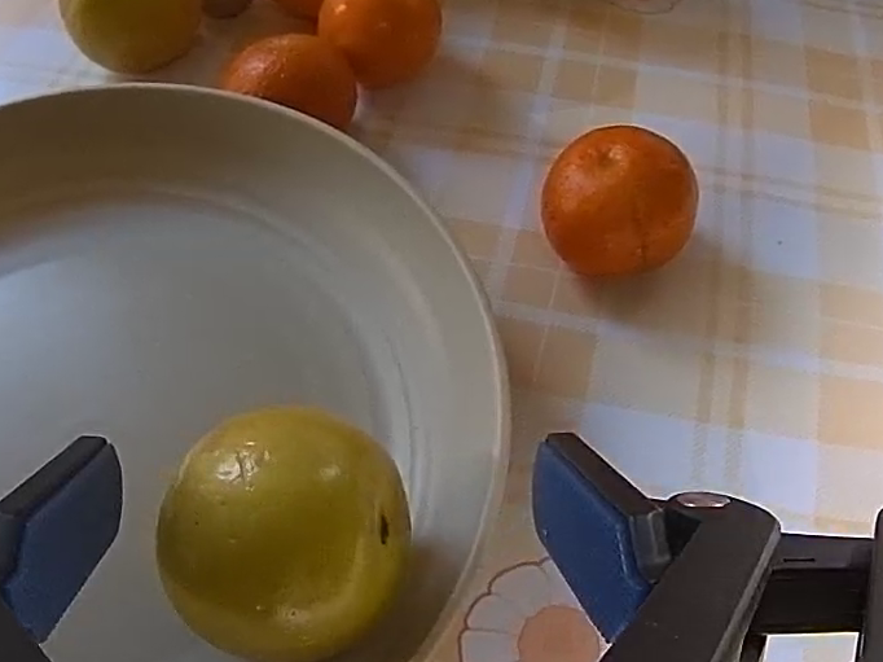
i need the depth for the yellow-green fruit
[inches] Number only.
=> 5.9
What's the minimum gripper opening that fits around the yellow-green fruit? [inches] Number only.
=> 1.7
